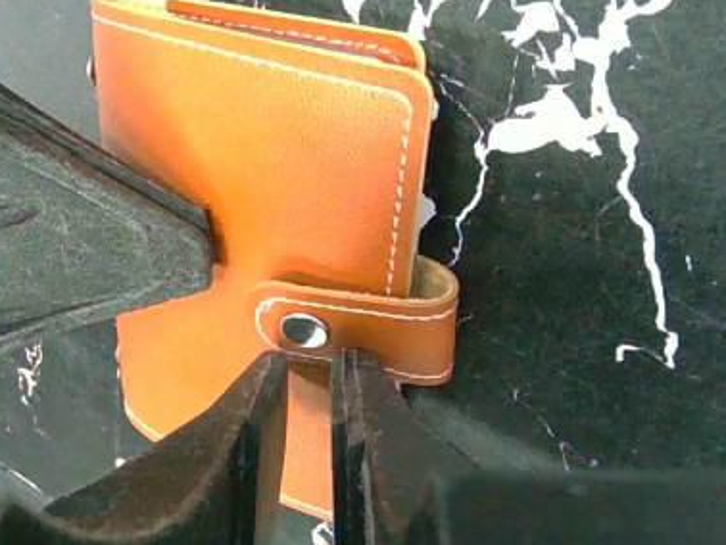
Estimate how far from the lens the spot at <650, 532> is.
a) 0.019 m
b) 0.033 m
b) 0.033 m

How far from the spot at <650, 532> is the spot at <135, 348>?
a) 0.160 m
b) 0.104 m
a) 0.160 m

what's the real distance the spot at <646, 363> to the spot at <204, 244>
a) 0.042 m
b) 0.084 m
b) 0.084 m

Less than 0.3 m between the lens and the spot at <646, 363>?
a) Yes
b) No
a) Yes

How far off is the spot at <41, 131> from whoever took this picture?
a) 0.065 m
b) 0.131 m
c) 0.016 m
d) 0.032 m
b) 0.131 m

